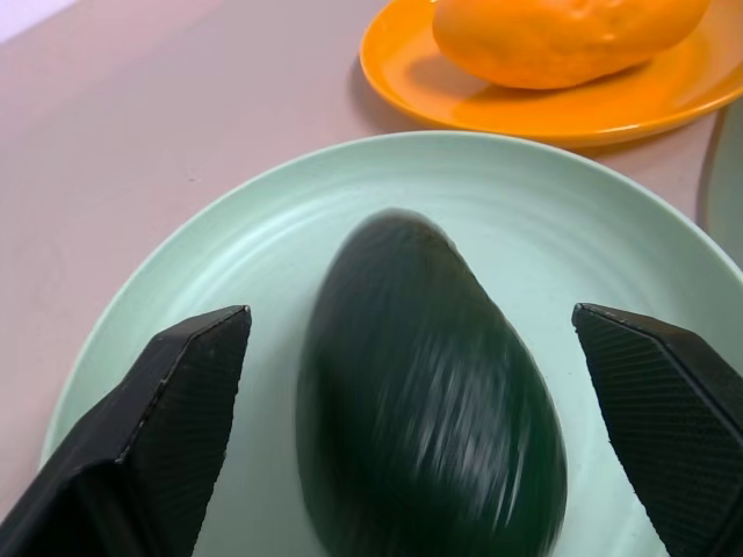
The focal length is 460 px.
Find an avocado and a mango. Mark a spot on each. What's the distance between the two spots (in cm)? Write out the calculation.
Avocado: at (430, 396), depth ≈ 8.7 cm
Mango: at (569, 35), depth ≈ 18.7 cm
Difference in the image plane ≈ 14.3 cm
Depth difference = 18.7 − 8.7 = 10.0 cm
Total distance = √(difference in the image plane² + depth difference²) = √(14.3² + 10.0²) = 17.4 cm
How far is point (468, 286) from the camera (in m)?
0.11
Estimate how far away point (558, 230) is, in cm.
16.1
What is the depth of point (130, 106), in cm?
30.5
